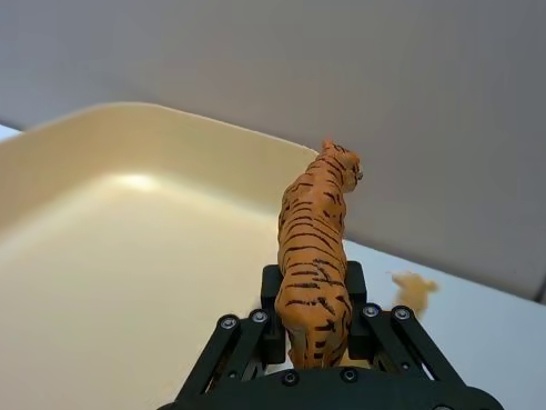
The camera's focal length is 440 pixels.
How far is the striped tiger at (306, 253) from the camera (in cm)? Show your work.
Physical size: about 2.5 cm
Endpoints: (278, 251), (345, 257)
Apparent size = sqrt((345 - 278)^2 + (257 - 251)^2) = 67 px
Distance = focal length * physical size / apparent size = 440 * 2.5 / 67 = 16.4 cm
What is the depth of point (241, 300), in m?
0.327
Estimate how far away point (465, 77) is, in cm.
31.9
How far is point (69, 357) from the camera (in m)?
0.274
